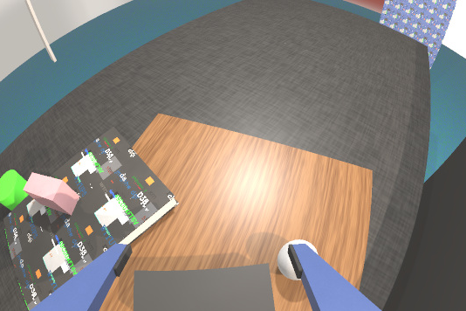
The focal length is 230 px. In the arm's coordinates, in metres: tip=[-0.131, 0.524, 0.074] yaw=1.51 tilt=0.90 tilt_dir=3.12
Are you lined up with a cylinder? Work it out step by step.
Cylinder: pixel (10, 190)
Where the gripper would land if lowered vertically: (222, 276)
Gap right in the image ≈ -0.326 m
Gap up in the image ≈ 0.085 m
Image right, in the arm's axes = (cos(yaw), sin(yaw)) = (cos(1.51), sin(1.51)) = (0.061, 0.998)
Image up, in the arm's axes = (-sin(yaw), cos(yaw)) = (-0.998, 0.061)
Move = gap right × image right + gap up × image up = -0.326 × (0.061, 0.998) + 0.085 × (-0.998, 0.061) = (-0.105, -0.320) m
New position = tip + move = (-0.131, 0.524) + (-0.105, -0.320) = (-0.236, 0.204) m
Distance to move = √((-0.105)² + (-0.320)²) = 0.337 m
Lined up (within 0.02 m)? 0.337 ≥ 0.02, so no
